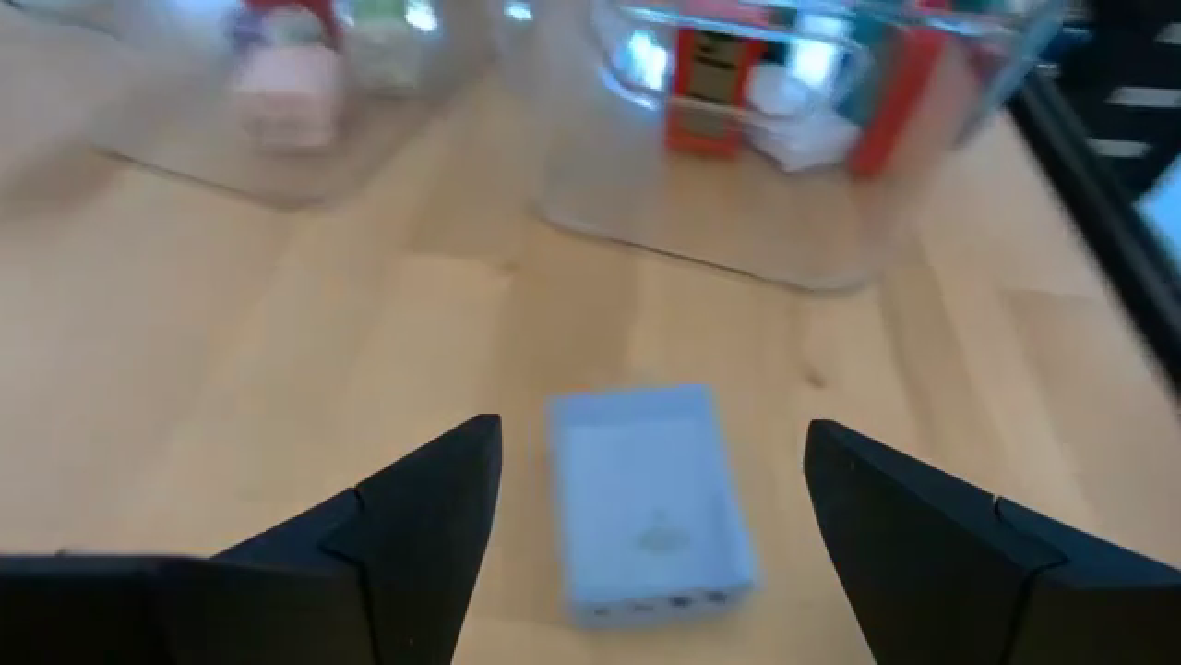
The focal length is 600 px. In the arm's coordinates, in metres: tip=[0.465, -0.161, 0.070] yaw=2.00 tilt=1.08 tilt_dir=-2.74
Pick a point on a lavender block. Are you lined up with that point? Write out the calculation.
Lavender block: pixel (650, 508)
Going straight down, the gripper lands at: (632, 543)
Error right in the image ≈ 0.005 m
Error up in the image ≈ 0.009 m
Image right, in the arm's axes = (cos(yaw), sin(yaw)) = (cos(2.00), sin(2.00)) = (-0.416, 0.909)
Image up, in the arm's axes = (-sin(yaw), cos(yaw)) = (-0.909, -0.416)
Move = error right * image right + error up * image up = 0.005 * (-0.416, 0.909) + 0.009 * (-0.909, -0.416) = (-0.010, 0.001) m
New position = tip + move = (0.465, -0.161) + (-0.010, 0.001) = (0.455, -0.160) m
Distance to move = sqrt((-0.010)^2 + 0.001^2) = 0.010 m
Lined up (within 0.02 m)? 0.010 < 0.02, so yes
